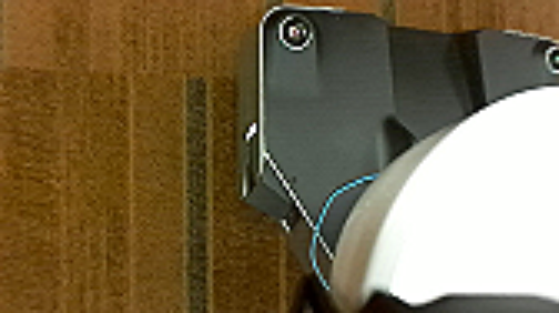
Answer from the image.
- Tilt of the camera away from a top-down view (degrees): 12
